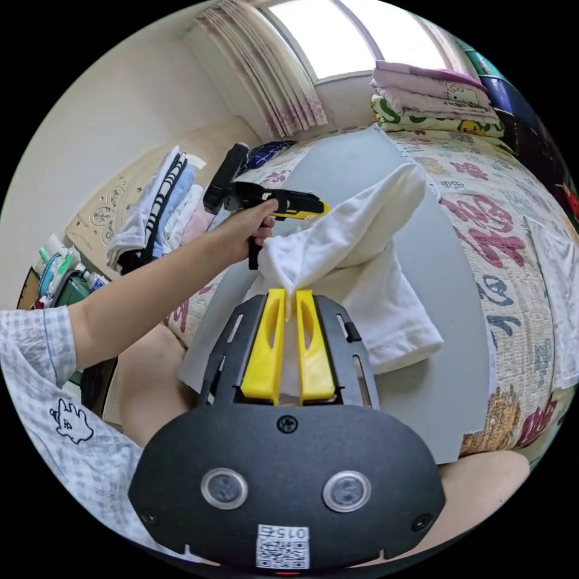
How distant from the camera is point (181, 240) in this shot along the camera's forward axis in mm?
438

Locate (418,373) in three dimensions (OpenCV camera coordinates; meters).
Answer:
(0.143, 0.085, 0.142)

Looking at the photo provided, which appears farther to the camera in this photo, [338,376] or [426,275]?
[426,275]

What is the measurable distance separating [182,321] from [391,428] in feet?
1.523

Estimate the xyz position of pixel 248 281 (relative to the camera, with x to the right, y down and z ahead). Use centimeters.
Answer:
(-7.5, -2.6, 33.0)

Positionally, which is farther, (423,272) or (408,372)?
(423,272)

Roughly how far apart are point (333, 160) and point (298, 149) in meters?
0.827

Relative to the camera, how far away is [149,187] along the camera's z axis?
31.2 centimetres

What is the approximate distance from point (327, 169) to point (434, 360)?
68.1 centimetres

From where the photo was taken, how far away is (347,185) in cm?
41.5

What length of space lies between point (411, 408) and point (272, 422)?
175 mm

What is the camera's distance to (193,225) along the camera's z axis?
47.3 centimetres

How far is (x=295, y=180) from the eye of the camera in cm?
58.3

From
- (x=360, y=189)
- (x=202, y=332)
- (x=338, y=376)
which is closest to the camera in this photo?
(x=338, y=376)

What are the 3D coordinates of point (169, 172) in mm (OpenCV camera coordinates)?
(-353, -366, 359)

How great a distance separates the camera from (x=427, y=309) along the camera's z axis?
0.167 m

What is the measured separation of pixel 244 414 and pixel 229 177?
24.5 centimetres

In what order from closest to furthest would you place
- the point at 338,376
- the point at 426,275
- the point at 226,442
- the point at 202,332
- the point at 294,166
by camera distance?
1. the point at 226,442
2. the point at 338,376
3. the point at 426,275
4. the point at 202,332
5. the point at 294,166

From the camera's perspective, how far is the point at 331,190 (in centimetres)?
42.6

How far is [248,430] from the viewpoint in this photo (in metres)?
0.042

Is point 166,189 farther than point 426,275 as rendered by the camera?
Yes

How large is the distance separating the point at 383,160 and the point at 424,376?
0.669 m

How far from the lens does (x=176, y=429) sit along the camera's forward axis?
3.9 centimetres
